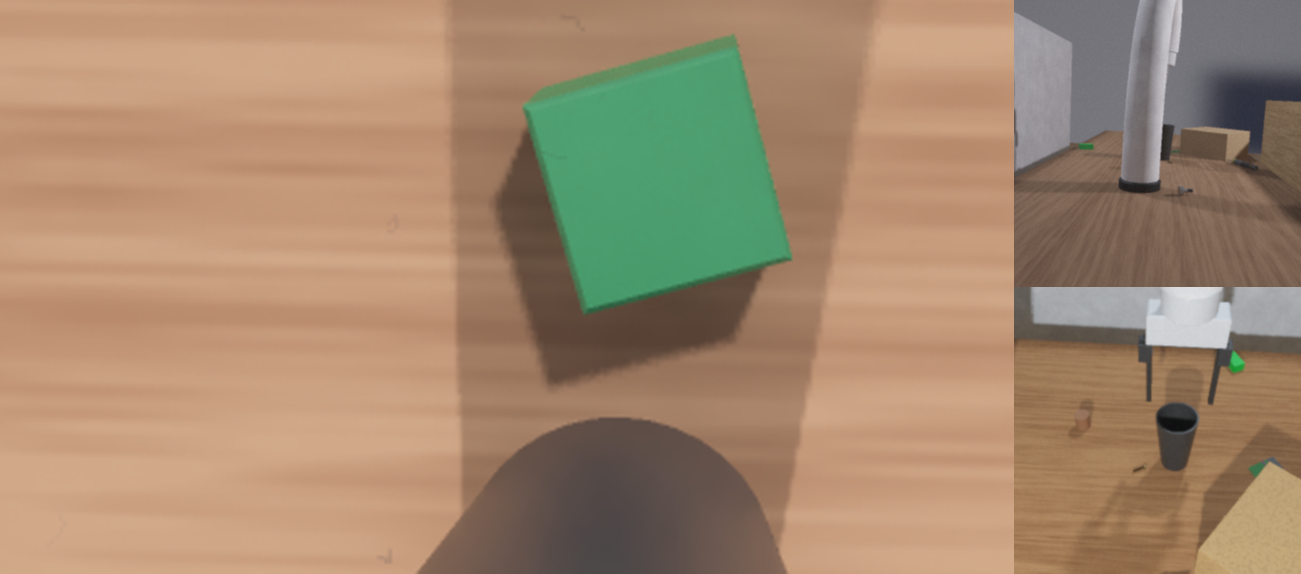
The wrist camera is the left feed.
### depth of the block near (657, 175)
Use centimeters.
21.1 centimetres.

### Distance of the block near (657, 175) relative to the surface at (1007, 425) in centimeters?
7.0 centimetres.

### Which of the surface at (762, 411) or the surface at (721, 168) is the shorter distance from the camera?
The surface at (721, 168).

